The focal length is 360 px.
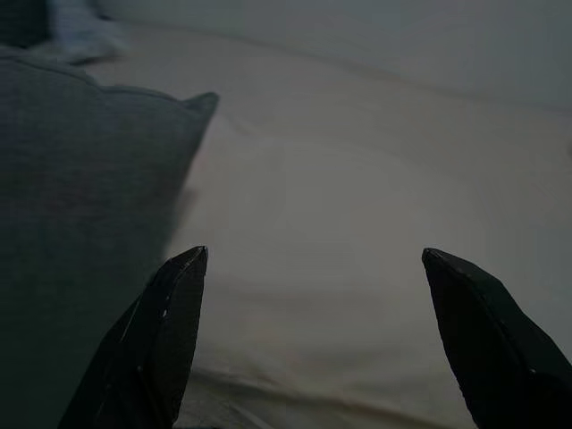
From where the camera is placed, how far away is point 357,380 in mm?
319

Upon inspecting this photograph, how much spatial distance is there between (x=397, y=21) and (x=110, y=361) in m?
0.970

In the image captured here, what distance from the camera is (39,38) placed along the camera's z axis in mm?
851

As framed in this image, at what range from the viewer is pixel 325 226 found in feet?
1.309

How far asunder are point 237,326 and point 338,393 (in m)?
0.107

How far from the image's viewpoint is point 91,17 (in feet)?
2.833

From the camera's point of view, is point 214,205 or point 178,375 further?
point 214,205

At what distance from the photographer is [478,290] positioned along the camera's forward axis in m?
0.083

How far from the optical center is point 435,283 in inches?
4.06

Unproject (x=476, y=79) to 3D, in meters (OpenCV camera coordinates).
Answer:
(0.480, -0.324, 0.905)

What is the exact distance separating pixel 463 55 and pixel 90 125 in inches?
36.57

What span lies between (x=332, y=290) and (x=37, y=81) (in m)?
0.272

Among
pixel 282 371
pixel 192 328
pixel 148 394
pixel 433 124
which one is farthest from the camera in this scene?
pixel 433 124

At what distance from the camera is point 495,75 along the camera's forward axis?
893mm

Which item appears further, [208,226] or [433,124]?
[433,124]

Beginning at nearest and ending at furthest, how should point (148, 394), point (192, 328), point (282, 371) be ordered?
point (148, 394), point (192, 328), point (282, 371)

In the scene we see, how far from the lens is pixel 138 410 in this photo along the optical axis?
0.069 m

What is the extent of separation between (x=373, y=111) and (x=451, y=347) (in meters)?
0.754

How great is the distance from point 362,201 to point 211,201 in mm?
177

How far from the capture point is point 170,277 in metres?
0.088

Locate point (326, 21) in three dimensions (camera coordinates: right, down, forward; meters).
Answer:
(0.104, -0.459, 0.893)

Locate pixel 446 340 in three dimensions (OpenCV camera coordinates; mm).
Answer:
(43, 35, 97)

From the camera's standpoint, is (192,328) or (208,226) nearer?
(192,328)
